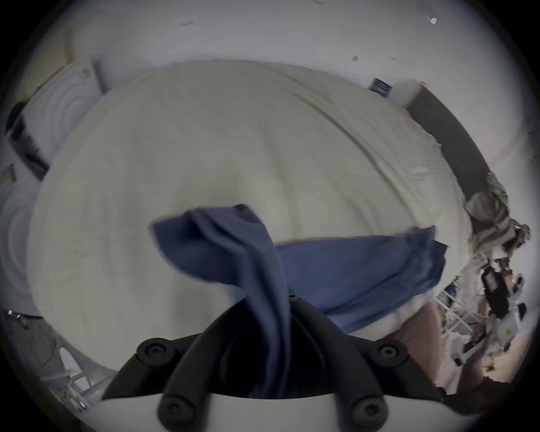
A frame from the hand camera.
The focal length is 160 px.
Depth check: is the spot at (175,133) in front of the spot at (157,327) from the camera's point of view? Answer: no
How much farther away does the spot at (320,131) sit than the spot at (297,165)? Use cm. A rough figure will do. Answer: 6
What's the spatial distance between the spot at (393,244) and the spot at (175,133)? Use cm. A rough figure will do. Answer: 50
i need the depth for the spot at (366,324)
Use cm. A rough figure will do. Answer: 21
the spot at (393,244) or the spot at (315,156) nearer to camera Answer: spot at (393,244)
